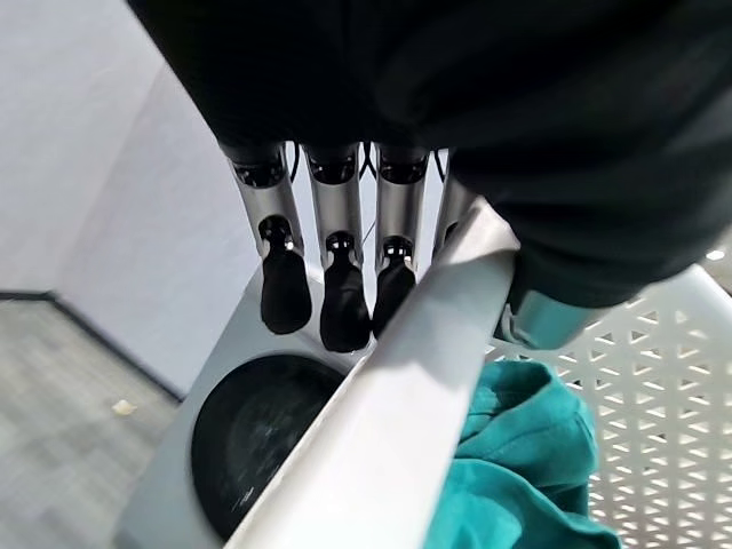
d(the spot at pixel (96, 37), the spot at pixel (34, 269)) (centimetres): 82.9
camera-to-spot at pixel (36, 58) distance (centimetres): 97.1
farthest of the spot at pixel (246, 347) and the spot at pixel (287, 479): spot at pixel (246, 347)
depth of the spot at pixel (34, 269) (centimetres): 129.9
spatial distance the spot at pixel (653, 419) to the spot at pixel (287, 479) (centimetres): 19.7
estimated depth of the spot at pixel (96, 37) (centimetres): 105.3
the spot at pixel (653, 419) depth value (centimetres): 17.9
the spot at pixel (591, 321) depth value (centimetres): 9.0
